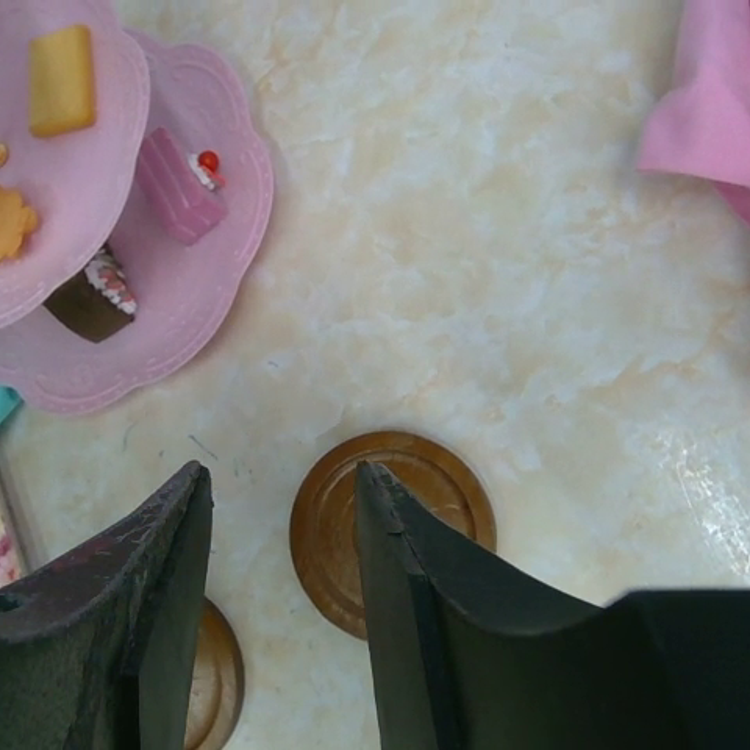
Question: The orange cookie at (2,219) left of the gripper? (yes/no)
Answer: Yes.

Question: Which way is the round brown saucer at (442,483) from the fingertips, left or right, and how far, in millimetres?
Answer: Right by 76 mm.

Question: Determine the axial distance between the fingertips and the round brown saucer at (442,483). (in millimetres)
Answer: About 102 mm.

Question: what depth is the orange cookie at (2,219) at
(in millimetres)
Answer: About 338 mm.

